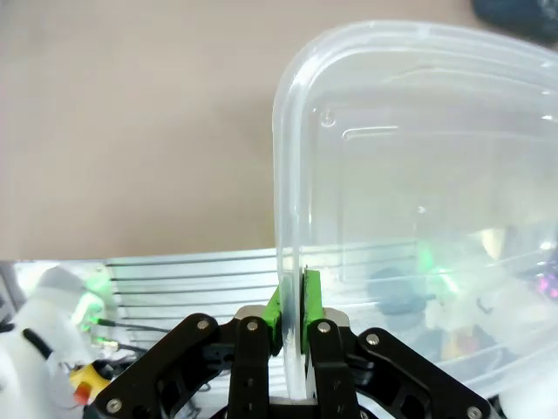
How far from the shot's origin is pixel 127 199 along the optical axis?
0.34 m

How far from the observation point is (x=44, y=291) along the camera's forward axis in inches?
18.27

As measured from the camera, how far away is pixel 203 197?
354mm

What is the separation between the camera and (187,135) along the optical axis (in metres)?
0.33

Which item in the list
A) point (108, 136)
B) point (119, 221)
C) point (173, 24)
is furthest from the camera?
point (119, 221)

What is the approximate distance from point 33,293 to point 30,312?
0.251 ft

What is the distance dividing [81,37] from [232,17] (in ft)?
0.58

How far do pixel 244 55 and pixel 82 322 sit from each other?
509 millimetres

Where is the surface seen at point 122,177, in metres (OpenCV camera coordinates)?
(-0.181, -0.042, 0.334)

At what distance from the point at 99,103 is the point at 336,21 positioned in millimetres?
279

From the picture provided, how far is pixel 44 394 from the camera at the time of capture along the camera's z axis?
32.1 cm

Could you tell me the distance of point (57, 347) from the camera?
1.305ft

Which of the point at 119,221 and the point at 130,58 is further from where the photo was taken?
the point at 119,221

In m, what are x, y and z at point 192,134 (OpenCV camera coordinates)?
(-0.094, -0.086, 0.328)

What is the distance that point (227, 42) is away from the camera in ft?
0.98

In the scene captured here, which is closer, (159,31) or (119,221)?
(159,31)

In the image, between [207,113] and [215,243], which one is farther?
[215,243]

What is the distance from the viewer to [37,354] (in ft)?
1.13

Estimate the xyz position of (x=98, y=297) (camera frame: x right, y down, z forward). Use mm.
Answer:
(-347, 160, 527)

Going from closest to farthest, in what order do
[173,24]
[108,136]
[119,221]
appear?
1. [173,24]
2. [108,136]
3. [119,221]

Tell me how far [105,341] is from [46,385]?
0.17 metres

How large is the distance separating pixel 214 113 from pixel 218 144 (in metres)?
0.04

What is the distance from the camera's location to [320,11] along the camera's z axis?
0.967 feet
